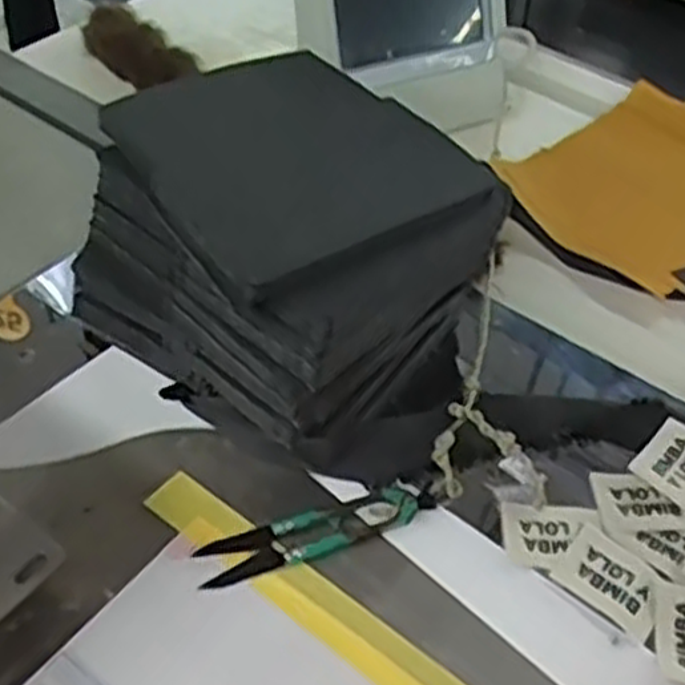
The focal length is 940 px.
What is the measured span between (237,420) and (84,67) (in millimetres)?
388

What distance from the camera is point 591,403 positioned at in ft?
1.65

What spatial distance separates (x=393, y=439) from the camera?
48.6 cm

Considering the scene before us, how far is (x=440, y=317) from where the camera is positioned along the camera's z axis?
0.53 m

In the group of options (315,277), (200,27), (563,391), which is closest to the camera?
(315,277)

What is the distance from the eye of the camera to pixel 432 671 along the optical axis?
0.41 metres

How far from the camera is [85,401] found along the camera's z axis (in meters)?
0.49

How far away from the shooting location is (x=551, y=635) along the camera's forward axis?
0.42 m

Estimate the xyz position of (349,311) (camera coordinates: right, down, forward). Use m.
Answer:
(0.003, -0.014, 0.429)

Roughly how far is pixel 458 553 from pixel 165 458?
0.15 m

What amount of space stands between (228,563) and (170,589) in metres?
0.03

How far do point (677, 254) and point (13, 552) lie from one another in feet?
1.68

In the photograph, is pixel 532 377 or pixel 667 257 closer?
pixel 532 377

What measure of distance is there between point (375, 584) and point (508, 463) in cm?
9.1

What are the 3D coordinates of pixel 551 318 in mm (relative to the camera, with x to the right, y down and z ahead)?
(125, -15, 565)

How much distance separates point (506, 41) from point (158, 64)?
278mm

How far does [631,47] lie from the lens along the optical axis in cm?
256.6

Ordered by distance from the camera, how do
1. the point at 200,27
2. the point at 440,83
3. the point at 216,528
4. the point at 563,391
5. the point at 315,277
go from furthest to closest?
the point at 200,27, the point at 440,83, the point at 563,391, the point at 216,528, the point at 315,277

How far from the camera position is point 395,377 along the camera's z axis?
1.667 feet

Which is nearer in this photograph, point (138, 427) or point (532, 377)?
point (138, 427)

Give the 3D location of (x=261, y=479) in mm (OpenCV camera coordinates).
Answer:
(-40, 67, 470)

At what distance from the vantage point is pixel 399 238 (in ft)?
1.44

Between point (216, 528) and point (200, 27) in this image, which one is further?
point (200, 27)
